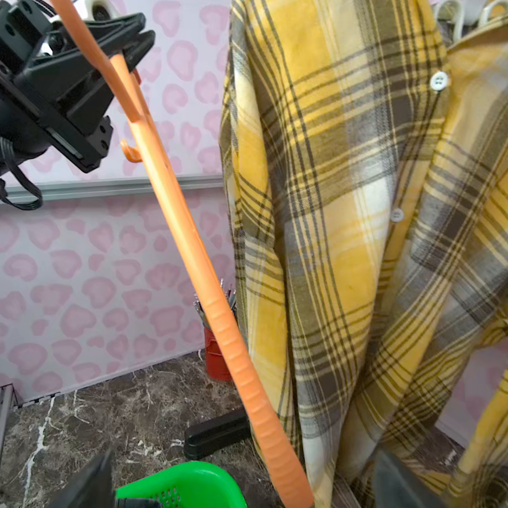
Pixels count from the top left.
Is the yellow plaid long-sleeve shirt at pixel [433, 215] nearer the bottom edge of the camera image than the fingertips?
no

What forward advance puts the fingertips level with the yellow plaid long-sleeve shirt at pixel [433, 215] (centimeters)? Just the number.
21.7

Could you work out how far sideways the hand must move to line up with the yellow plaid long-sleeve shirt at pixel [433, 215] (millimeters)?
right: 171

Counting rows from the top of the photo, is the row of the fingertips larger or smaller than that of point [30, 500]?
smaller

